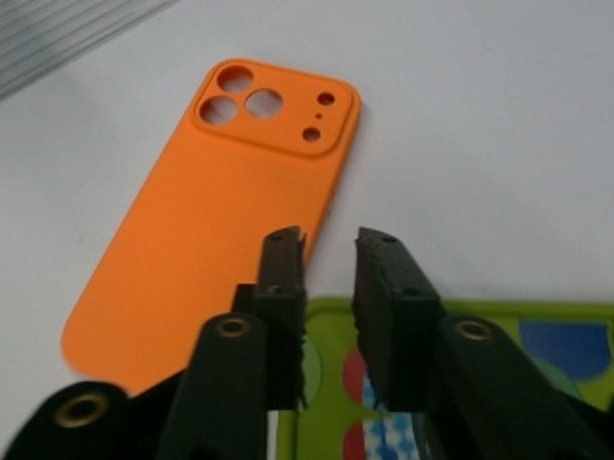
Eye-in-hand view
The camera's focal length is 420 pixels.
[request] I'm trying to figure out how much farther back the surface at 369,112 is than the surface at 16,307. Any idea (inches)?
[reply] about 1.4 in
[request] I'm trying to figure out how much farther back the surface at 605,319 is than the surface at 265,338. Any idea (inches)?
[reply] about 3.0 in
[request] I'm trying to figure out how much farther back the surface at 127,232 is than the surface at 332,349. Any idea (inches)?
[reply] about 0.8 in
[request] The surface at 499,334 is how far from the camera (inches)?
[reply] about 2.8 in
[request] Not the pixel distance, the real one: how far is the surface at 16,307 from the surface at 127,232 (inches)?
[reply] about 2.2 in
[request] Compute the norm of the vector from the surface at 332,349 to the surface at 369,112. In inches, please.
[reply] about 4.5 in
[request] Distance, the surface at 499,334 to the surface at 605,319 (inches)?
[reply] about 4.1 in
